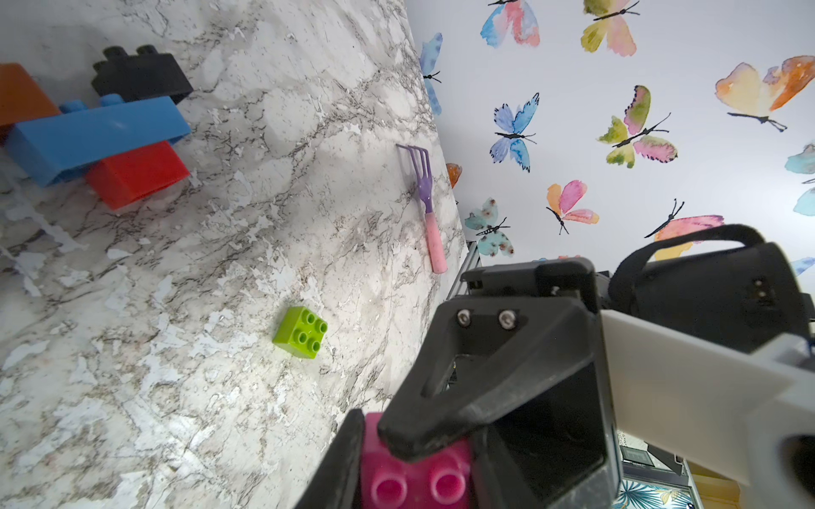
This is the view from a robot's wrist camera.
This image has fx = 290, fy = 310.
Query: quick check: the longer blue bar left or right of the tool tip
a. left
b. right
Result: a. left
Query: How far ahead along the tool axis is the longer blue bar from the TCP?
a. 77 millimeters
b. 36 millimeters
c. 164 millimeters
d. 17 millimeters
Result: a. 77 millimeters
